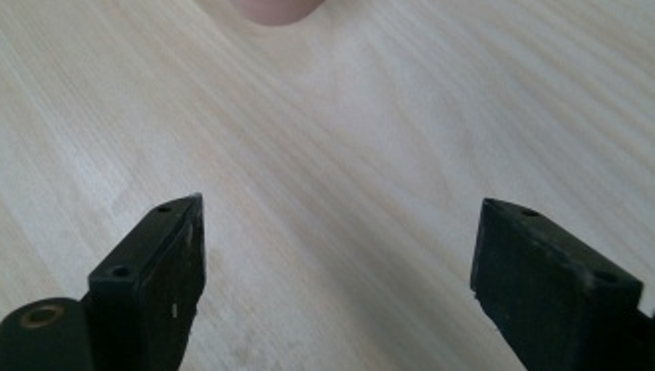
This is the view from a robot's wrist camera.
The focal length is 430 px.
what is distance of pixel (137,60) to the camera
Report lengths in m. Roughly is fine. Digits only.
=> 0.17
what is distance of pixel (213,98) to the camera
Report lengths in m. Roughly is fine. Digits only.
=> 0.17
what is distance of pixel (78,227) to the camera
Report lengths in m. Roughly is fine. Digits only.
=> 0.16
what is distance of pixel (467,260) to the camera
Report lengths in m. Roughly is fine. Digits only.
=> 0.15
